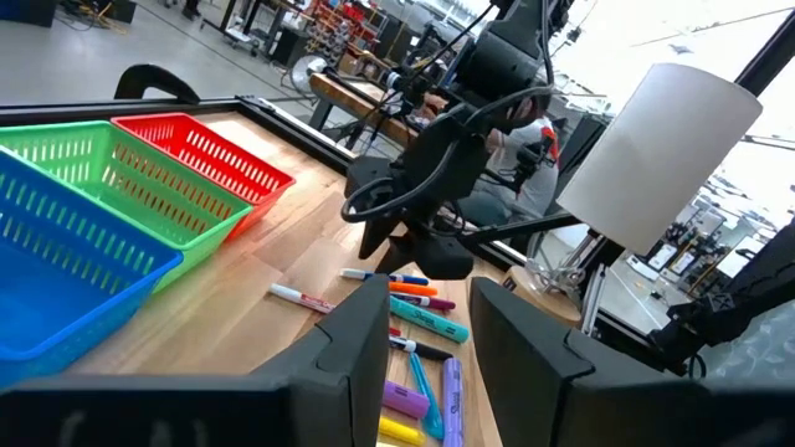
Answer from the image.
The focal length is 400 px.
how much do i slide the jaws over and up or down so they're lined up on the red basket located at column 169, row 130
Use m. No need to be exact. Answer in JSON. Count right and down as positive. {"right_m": -0.27, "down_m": 0.00}
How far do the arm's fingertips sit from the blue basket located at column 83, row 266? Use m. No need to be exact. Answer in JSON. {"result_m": 0.27}
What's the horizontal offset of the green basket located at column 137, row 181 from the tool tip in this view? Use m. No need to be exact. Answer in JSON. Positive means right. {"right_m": -0.25}
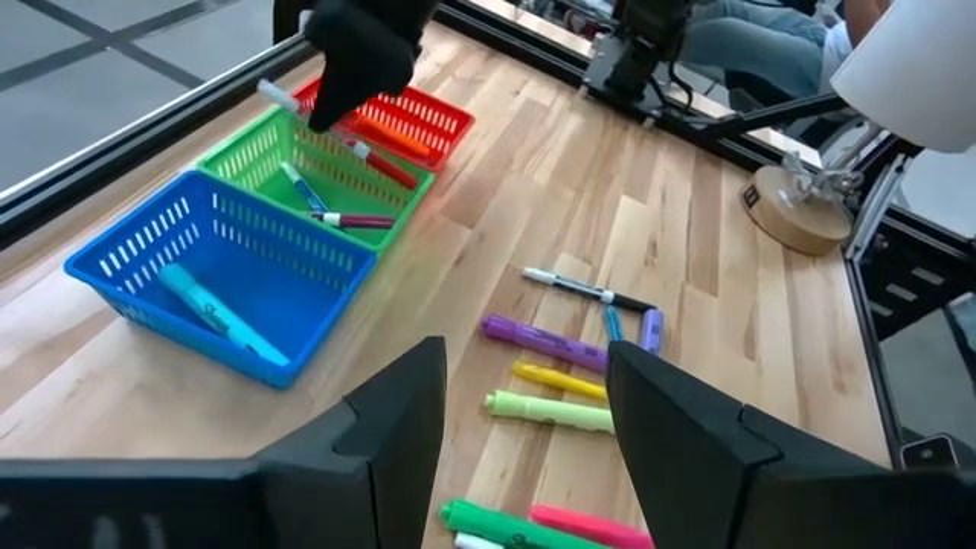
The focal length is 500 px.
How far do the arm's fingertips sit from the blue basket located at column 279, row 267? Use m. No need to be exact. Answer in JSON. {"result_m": 0.34}
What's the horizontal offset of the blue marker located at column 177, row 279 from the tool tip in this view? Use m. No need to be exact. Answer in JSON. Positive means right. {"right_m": -0.23}
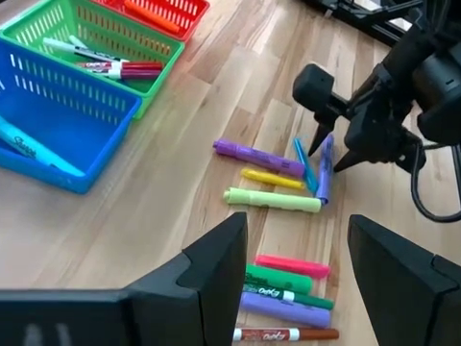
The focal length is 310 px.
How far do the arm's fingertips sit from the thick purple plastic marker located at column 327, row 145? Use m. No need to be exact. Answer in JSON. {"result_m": 0.36}
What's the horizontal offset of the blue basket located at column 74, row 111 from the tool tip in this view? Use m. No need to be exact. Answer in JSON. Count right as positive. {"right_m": -0.24}
